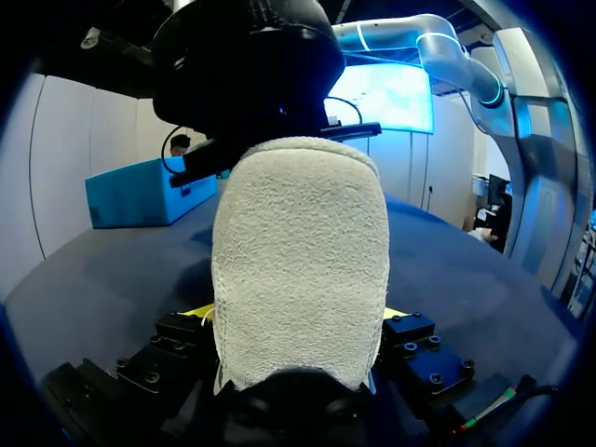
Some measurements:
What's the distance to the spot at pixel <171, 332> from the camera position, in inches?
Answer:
about 2.2in
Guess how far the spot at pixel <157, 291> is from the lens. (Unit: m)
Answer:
about 0.162m
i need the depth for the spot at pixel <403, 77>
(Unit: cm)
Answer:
about 109.1cm
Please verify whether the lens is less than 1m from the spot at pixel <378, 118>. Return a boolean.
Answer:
false
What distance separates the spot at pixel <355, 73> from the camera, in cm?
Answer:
about 132.0cm
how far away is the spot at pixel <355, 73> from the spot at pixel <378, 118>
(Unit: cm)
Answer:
about 50.8cm
